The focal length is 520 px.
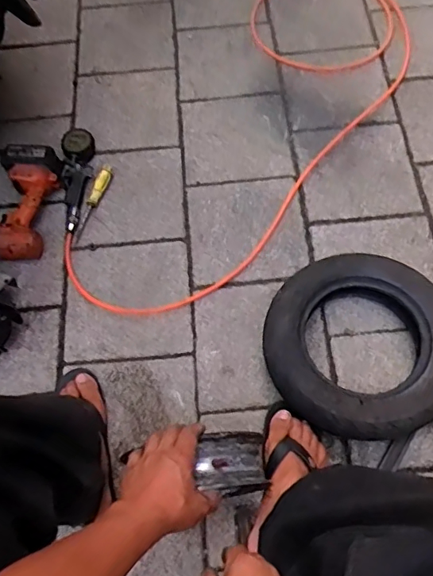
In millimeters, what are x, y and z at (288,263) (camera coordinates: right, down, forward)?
(141, -48, 1028)

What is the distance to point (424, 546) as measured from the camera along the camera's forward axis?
458 millimetres

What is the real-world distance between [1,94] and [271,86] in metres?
0.59

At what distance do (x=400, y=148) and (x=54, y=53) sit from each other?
2.706ft

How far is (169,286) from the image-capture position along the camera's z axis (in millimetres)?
1009

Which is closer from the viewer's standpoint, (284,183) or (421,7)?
(284,183)

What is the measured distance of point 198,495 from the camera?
1.927 feet

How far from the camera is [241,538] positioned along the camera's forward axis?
32.19 inches

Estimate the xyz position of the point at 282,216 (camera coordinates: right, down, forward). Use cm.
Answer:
(13.5, -14.5, 106.9)

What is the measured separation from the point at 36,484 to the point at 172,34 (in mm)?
1135

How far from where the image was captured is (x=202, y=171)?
112.3 cm

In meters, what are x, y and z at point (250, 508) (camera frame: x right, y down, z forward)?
(0.055, 0.358, 0.831)

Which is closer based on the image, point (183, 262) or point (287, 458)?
point (287, 458)

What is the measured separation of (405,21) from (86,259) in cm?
97.4

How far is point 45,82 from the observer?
45.55 inches

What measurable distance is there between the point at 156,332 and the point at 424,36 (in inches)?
38.23

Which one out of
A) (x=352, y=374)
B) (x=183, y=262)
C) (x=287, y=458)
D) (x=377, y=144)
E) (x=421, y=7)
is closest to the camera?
(x=287, y=458)

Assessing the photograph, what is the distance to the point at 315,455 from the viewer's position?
82.5cm

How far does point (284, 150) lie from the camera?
44.85 inches

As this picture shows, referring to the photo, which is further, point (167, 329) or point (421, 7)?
point (421, 7)

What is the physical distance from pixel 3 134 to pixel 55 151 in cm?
10.3

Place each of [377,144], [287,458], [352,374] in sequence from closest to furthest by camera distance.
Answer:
[287,458] < [352,374] < [377,144]

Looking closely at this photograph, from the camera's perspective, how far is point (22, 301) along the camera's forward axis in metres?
1.01
